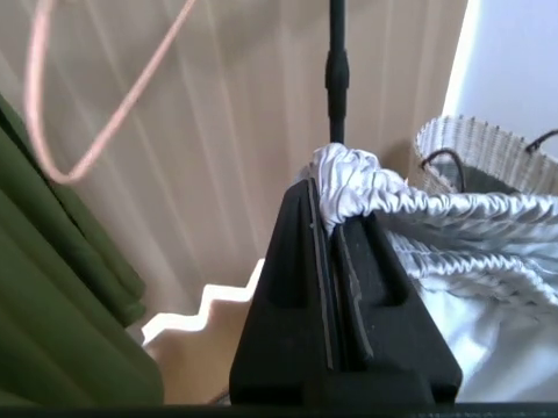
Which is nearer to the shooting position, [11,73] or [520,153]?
[11,73]

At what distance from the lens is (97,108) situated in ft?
2.134

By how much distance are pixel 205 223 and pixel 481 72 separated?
1.018m

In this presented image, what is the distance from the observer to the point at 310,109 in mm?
938

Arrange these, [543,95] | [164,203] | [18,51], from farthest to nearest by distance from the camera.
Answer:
1. [543,95]
2. [164,203]
3. [18,51]

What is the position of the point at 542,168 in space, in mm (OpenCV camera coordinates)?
(651, -99, 894)

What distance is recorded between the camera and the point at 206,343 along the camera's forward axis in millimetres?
1022

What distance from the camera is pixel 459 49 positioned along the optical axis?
46.50 inches

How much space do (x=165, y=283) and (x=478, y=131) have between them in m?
0.939

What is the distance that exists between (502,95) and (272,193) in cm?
83.9

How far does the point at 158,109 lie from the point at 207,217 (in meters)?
0.304

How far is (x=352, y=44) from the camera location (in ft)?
2.983

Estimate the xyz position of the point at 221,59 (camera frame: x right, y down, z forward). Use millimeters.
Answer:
(-111, -290, 733)

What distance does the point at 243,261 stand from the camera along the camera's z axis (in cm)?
109.6

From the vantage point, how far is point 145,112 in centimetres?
70.2

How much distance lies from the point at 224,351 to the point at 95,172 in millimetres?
573

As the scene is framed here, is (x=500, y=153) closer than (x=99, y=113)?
No

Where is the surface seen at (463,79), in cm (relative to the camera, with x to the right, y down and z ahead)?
(63.7, -44.8, 126.6)

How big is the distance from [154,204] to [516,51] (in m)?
1.121

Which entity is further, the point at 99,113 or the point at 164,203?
the point at 164,203

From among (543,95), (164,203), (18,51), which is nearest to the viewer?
(18,51)

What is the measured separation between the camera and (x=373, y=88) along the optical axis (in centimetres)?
103.0

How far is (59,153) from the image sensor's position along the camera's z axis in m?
0.649
